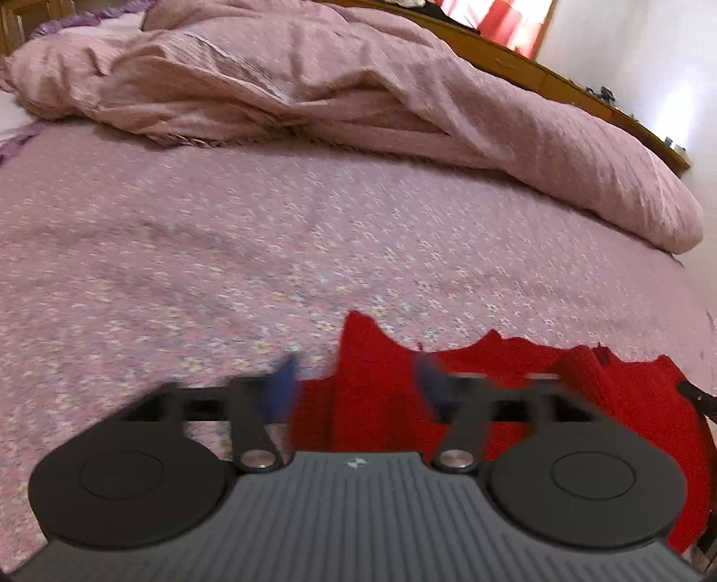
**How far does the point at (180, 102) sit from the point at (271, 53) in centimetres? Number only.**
14.1

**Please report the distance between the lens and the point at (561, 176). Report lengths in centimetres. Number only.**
47.5

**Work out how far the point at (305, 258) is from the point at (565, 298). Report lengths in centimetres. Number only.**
28.9

